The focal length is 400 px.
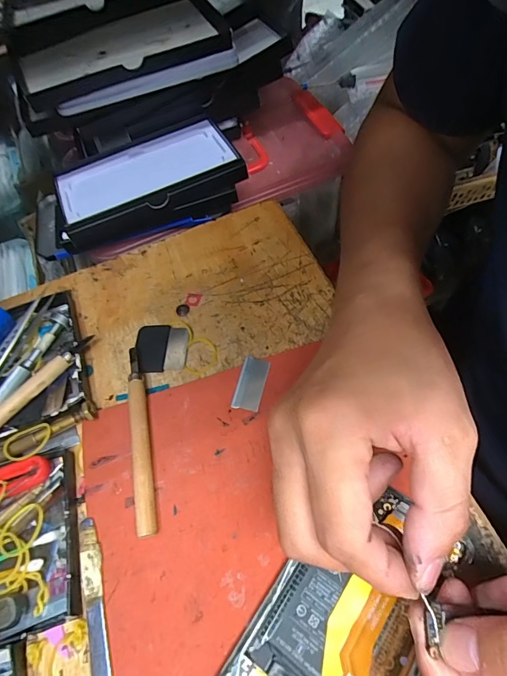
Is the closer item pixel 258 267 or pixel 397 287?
pixel 397 287

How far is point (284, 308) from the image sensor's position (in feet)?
1.001

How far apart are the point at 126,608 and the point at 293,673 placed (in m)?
0.093

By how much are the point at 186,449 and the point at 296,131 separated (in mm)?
378

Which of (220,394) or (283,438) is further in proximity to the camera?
(220,394)

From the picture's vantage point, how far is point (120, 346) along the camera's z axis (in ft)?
1.000

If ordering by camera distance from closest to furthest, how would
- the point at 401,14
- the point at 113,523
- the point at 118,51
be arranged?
the point at 113,523 < the point at 118,51 < the point at 401,14

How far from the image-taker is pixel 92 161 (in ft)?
1.272

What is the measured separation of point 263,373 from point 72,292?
0.590 ft

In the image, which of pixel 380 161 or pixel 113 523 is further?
pixel 380 161

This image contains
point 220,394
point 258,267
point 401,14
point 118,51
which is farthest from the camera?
point 401,14

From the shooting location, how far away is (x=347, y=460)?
5.76 inches

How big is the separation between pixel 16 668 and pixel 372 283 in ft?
0.905

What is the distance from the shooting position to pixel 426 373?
0.166 metres

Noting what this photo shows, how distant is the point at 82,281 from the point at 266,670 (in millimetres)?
299

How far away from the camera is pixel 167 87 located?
0.369m

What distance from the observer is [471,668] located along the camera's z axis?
0.469 feet

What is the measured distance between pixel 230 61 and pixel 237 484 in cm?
36.9

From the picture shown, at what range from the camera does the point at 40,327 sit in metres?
0.317

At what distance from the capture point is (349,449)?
147 mm

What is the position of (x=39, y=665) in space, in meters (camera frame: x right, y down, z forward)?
(-0.113, 0.173, 0.211)

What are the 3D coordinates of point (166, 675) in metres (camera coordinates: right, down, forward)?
(-0.044, 0.170, 0.200)

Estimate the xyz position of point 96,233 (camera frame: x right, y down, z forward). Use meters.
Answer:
(-0.139, -0.093, 0.352)
